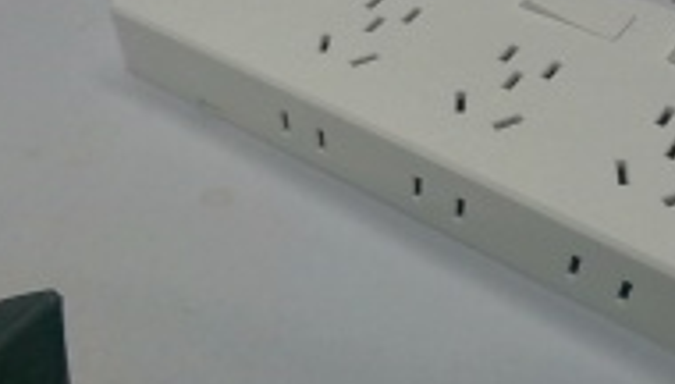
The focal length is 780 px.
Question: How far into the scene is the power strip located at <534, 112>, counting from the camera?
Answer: About 19.4 cm

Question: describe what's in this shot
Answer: An off-white power strip with slots on its top and side lies on a pale grey-blue surface, with a dark object poking in at the lower left corner.

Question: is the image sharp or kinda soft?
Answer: It's soft and a bit blurry, with dull, low-contrast lighting.

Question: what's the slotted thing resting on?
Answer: It's lying on a plain, pale grey-blue surface.

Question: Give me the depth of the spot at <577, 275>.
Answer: About 17.8 cm

